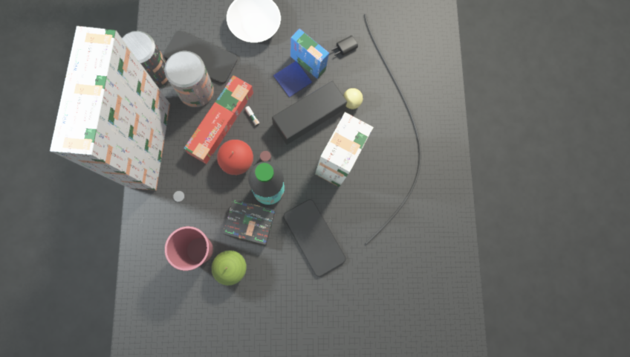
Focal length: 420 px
Distance of the can @ (189, 78) from camera < 44cm? Return a boolean.
false

I want to know how far the box @ (249, 222) is from pixel (307, 116). Use cm. Reply in plain English.
Approximately 24.2cm.

What is the distance between the camera and the box @ (249, 222) in cm? Reply in plain English.
Looks like 81.2cm.

Depth reading at pixel (188, 347) in cm? Reply in plain English.
The camera is 78.6cm from pixel (188, 347).

How far into the scene is pixel (213, 72), counting from the camera in cm? Reply in plain English.
Around 89.0cm.

Depth of pixel (307, 116) from the viewer in cm? Reply in plain English.
Roughly 84.4cm.

